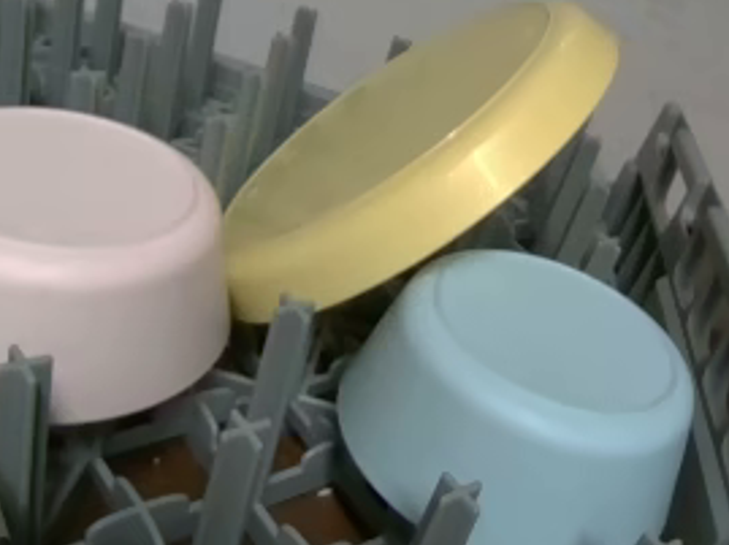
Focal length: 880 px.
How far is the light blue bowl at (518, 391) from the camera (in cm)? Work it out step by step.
Physical span ~ 10.0 cm
Edges: (379, 325), (667, 498)
Span in the image = sqrt((667 - 379)**2 + (498 - 325)**2) = 336 px
Distance from the camera = focal length * physical span / span in the image = 880 * 10.0 / 336 = 26.2 cm
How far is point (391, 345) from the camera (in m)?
0.27
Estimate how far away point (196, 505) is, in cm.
27.9
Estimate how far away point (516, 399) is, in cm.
24.3
